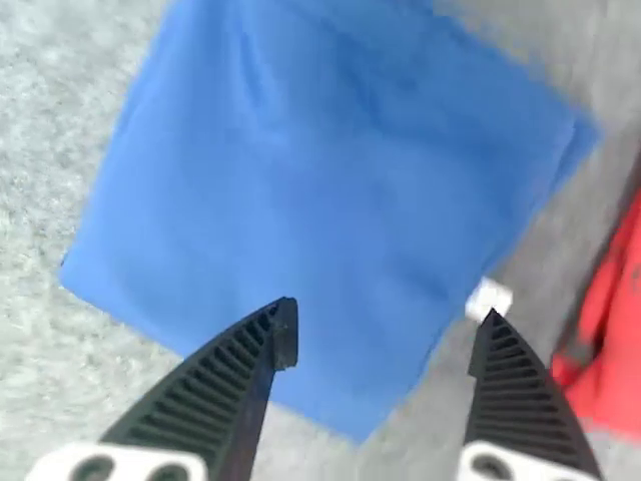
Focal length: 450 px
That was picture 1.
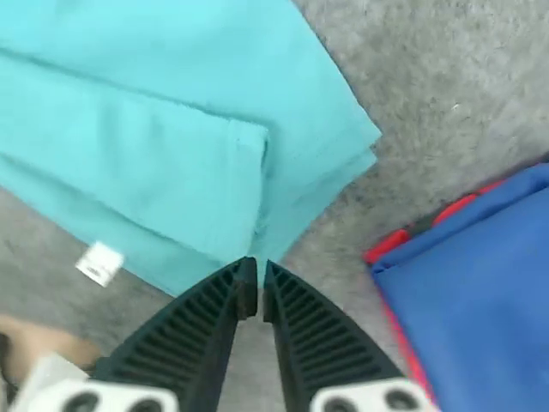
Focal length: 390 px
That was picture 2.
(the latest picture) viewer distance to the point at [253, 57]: 18.4 centimeters.
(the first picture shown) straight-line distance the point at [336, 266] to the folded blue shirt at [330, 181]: 3.7 centimeters.
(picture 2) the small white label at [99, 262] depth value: 18.2 centimeters.
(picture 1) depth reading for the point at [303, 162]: 18.6 centimeters.
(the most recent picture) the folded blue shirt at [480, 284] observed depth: 20.5 centimeters.
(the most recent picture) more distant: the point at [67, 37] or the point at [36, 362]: The point at [36, 362].
